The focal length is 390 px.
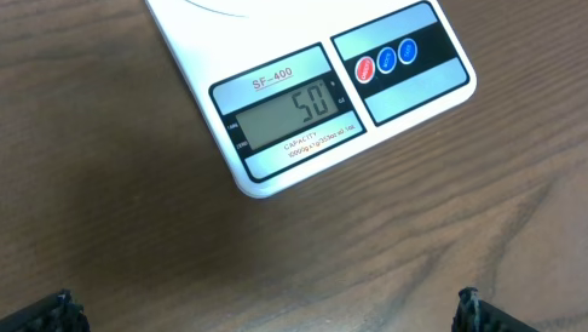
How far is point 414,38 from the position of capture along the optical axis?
8.99 inches

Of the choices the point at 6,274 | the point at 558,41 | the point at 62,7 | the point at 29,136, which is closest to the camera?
the point at 6,274

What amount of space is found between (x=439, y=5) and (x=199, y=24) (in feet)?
0.518

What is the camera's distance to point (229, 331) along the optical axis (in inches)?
7.24

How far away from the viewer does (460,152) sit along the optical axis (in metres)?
0.232

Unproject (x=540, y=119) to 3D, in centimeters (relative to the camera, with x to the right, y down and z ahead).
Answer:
(15.0, -2.8, 24.8)

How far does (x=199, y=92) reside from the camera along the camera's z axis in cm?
19.6

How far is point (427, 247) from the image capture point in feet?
0.695

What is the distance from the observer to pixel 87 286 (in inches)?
7.07

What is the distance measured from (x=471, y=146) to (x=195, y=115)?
6.26 inches

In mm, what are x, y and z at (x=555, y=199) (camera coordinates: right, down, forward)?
(151, 19, 233)

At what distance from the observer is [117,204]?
193 mm

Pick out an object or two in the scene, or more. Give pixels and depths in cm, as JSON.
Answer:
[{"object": "buttons", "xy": [386, 57], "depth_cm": 22.2}]

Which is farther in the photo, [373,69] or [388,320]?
[373,69]

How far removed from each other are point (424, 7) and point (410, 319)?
0.173 m

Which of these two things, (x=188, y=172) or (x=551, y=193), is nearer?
(x=188, y=172)

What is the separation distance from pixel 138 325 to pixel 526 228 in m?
0.212

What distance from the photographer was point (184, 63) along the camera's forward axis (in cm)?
19.9
